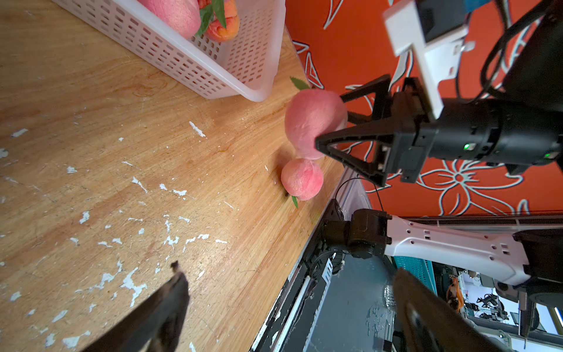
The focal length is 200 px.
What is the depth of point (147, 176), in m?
0.233
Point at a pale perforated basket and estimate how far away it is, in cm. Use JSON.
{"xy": [221, 70], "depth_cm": 21.1}
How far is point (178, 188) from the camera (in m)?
0.257
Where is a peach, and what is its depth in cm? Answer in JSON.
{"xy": [302, 172], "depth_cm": 36.1}
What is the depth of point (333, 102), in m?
0.211
